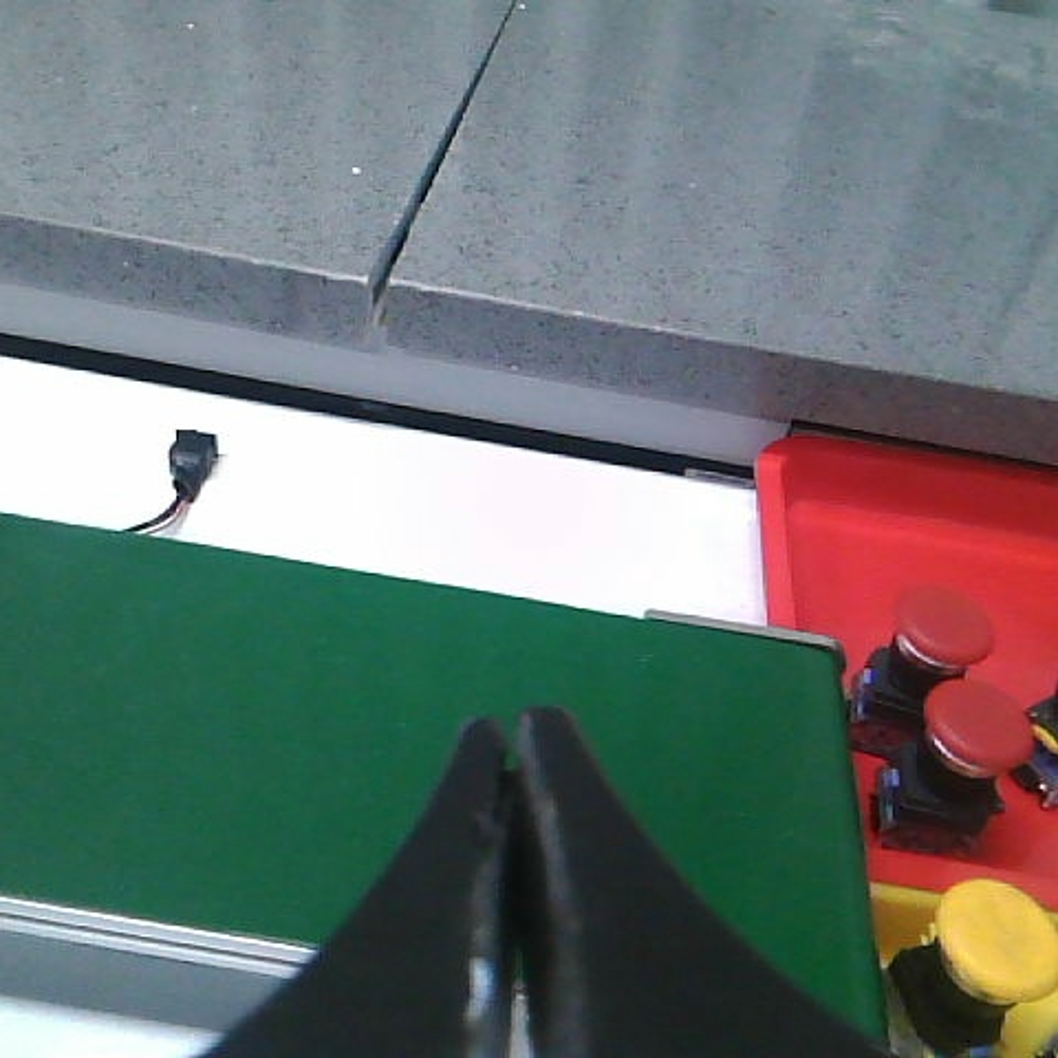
If you covered the right half of this photo with your hand, would most of the yellow button @ (1003,953) still be visible?
=> No.
If the image is revealed gradually from the bottom up, which of the red button @ (979,726) or the yellow button @ (1003,953) appears first?
=> The yellow button.
Using screen coordinates where y increases downward, is the dy needed to move a cursor from the yellow button @ (1003,953) to the red button @ (979,726) negative or positive?
=> Negative.
